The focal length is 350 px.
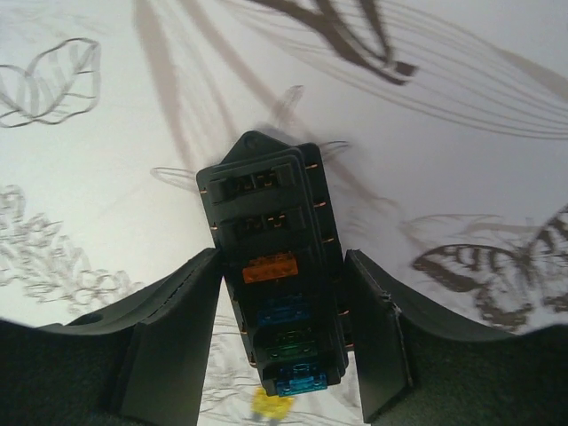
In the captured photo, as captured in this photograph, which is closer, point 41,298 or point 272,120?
point 272,120

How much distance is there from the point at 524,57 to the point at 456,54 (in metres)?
0.03

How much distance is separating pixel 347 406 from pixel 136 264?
12.4cm

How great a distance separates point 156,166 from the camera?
0.497 ft

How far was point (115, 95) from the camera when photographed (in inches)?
5.75

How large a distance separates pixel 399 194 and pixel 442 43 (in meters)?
0.06

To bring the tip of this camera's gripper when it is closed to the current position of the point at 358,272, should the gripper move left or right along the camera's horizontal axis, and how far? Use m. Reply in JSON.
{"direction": "right", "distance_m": 0.031}

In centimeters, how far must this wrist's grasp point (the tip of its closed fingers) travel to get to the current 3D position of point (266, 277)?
1.4

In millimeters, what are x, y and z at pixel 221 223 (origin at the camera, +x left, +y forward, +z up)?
(25, 135, -3)

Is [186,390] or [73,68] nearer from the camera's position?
[186,390]

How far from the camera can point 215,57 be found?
0.463 ft

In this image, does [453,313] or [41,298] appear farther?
[41,298]

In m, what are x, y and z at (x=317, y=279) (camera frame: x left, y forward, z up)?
(-0.012, 0.139, -0.025)

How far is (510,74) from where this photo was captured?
138mm

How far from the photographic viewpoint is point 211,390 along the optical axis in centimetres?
17.4

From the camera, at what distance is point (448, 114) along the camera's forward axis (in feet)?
0.47

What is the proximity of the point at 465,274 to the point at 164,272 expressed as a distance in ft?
0.45

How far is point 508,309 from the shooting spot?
0.16m

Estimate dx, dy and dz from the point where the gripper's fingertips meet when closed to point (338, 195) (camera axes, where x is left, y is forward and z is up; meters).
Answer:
(-0.028, 0.002, 0.026)

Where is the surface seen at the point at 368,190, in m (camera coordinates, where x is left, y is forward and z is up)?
(-0.035, 0.150, 0.011)

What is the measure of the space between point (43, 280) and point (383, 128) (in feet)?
0.56

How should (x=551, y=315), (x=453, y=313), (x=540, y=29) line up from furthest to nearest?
1. (x=551, y=315)
2. (x=540, y=29)
3. (x=453, y=313)

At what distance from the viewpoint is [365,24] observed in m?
0.14

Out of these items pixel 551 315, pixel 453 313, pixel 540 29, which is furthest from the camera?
pixel 551 315

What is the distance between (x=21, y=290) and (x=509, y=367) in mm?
200

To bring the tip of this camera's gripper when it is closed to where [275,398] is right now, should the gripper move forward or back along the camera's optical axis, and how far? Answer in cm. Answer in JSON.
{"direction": "forward", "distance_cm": 2.4}

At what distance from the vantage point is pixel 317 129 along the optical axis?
14.5 centimetres
